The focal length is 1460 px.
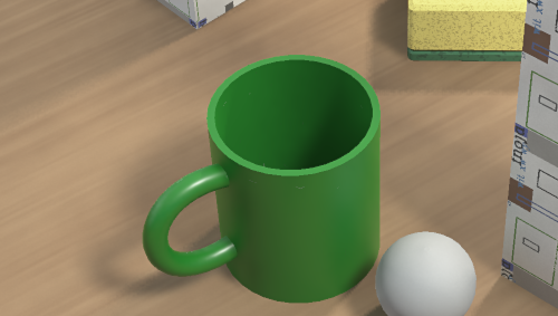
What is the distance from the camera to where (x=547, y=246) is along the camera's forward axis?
56.7 centimetres

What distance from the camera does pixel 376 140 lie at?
0.560 metres

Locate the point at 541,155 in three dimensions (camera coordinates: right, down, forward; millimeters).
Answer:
(97, -1, 538)

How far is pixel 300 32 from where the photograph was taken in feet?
2.339

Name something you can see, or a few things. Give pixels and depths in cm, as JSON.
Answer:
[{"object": "mug", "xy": [285, 211], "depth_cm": 55.6}, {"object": "ball", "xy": [425, 281], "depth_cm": 55.5}]

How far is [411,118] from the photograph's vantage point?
668mm

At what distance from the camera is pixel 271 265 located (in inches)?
22.89

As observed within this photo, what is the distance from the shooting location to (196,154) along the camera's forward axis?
0.658m

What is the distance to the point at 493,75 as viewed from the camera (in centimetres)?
68.5

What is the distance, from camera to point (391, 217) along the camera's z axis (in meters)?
0.626
